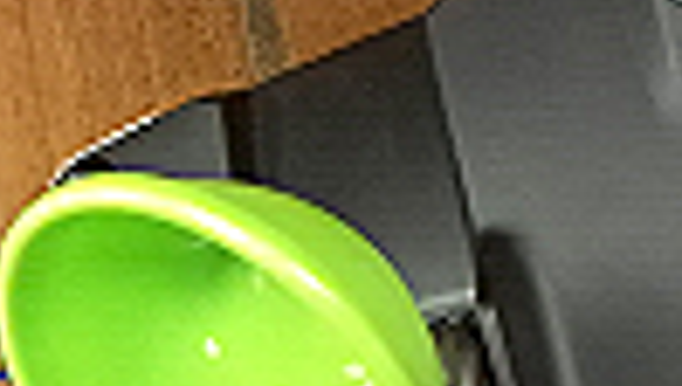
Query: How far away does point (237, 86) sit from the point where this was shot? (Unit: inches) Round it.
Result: I'd say 34 inches.
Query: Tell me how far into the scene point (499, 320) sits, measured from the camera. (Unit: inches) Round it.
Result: Roughly 15 inches from the viewpoint.
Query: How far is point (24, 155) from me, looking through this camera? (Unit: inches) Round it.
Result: The depth is 41 inches.
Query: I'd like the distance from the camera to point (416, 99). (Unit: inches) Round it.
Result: Its depth is about 20 inches.
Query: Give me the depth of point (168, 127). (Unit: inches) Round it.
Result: Its depth is about 23 inches.
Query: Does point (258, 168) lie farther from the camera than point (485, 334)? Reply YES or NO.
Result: YES
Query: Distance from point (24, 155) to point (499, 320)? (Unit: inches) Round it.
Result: ~36 inches
